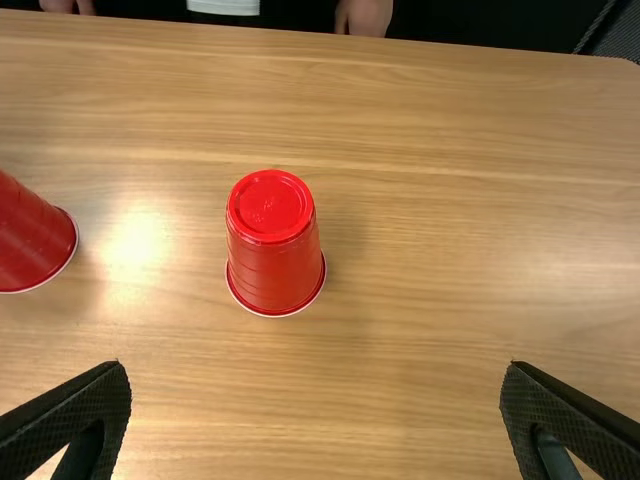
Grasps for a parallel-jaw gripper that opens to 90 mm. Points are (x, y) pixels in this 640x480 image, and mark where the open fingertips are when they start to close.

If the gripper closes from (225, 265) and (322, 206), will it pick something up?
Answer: Yes

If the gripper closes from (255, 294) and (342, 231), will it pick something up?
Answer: No

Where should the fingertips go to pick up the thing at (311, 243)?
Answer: [[216, 242], [329, 233]]

